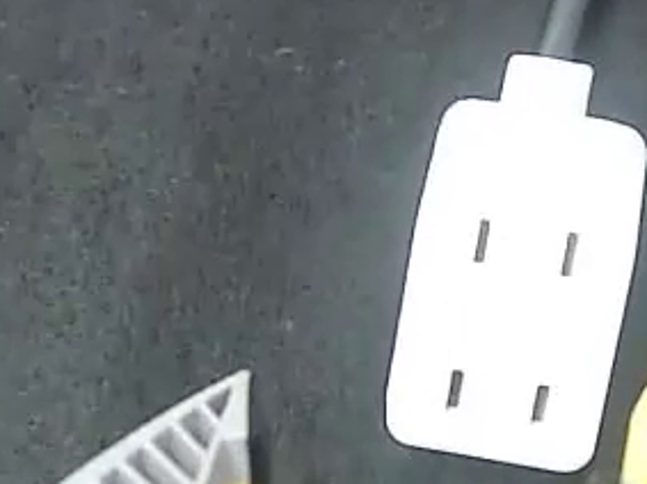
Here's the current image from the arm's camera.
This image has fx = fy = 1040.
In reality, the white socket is 0.03 meters wide.
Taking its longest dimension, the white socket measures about 0.06 meters.
